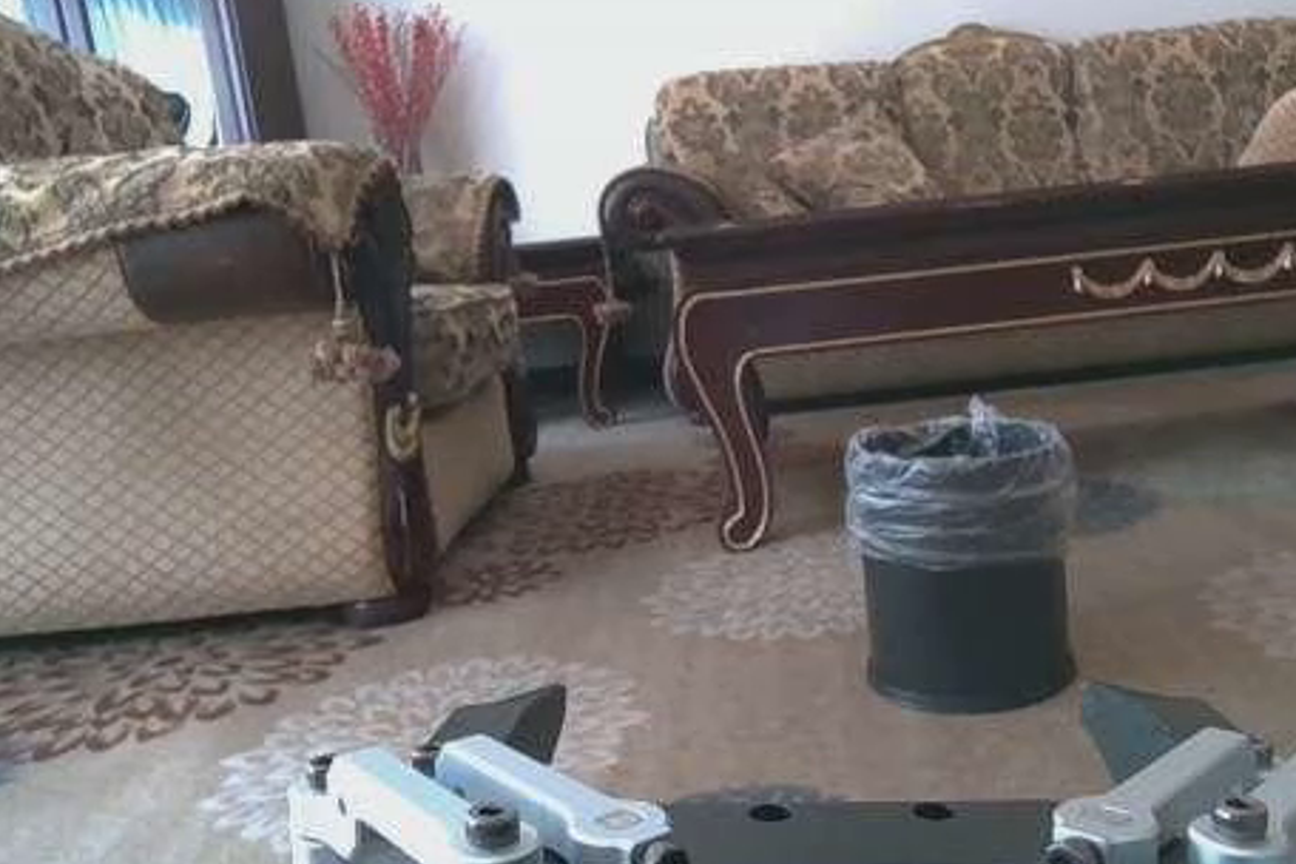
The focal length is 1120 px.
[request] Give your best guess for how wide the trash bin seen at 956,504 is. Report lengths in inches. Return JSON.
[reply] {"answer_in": 8.0}
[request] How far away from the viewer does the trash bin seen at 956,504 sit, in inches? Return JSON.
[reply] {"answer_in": 43.1}
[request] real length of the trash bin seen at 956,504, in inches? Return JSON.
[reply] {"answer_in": 13.0}
